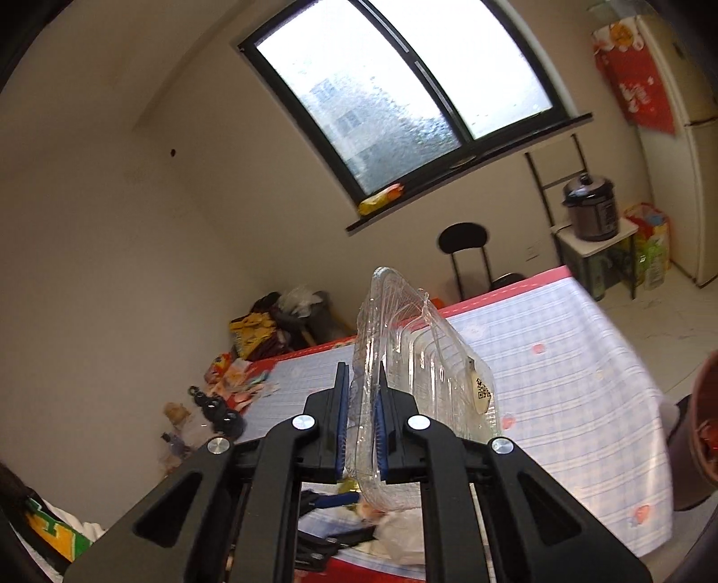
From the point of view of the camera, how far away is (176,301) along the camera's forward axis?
121.7 centimetres

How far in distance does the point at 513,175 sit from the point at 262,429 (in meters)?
1.55

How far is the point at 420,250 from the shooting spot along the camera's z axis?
1464mm

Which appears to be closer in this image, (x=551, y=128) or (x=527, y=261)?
(x=551, y=128)

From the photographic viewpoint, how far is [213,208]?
155.2 cm

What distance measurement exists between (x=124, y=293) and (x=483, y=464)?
144.5 centimetres

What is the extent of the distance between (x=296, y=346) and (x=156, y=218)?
112.6cm

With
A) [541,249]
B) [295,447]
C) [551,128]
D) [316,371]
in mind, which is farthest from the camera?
[541,249]

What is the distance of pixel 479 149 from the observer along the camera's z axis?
120.2 centimetres

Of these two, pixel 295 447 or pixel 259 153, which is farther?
pixel 259 153

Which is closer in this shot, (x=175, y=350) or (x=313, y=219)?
(x=175, y=350)

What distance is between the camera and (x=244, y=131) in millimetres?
1272

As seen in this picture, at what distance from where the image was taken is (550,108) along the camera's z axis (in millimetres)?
988

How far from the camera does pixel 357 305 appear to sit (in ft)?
5.64

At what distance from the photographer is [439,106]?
115.3cm

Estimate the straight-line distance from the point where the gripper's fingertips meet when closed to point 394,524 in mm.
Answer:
340

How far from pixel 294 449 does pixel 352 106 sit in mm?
1588

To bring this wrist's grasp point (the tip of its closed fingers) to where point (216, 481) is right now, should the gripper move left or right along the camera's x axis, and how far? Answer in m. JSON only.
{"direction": "left", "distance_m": 0.033}

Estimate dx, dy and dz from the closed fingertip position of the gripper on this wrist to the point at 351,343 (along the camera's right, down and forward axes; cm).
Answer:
(-2.1, 11.0, 74.8)

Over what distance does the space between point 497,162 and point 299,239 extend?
1182 mm

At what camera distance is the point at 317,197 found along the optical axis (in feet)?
4.68

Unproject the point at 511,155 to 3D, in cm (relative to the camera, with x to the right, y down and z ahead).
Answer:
(77.7, -71.7, 109.6)

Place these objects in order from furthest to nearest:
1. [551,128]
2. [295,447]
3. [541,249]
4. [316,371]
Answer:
[541,249]
[551,128]
[316,371]
[295,447]

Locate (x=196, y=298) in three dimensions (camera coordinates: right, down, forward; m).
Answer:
(-0.887, 0.002, 1.342)

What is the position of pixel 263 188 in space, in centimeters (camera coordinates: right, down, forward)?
(-54.3, -63.7, 144.5)

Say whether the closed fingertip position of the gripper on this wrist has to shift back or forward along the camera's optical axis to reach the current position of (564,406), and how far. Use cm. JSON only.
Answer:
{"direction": "forward", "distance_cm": 18.6}

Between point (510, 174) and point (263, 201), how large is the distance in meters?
1.38
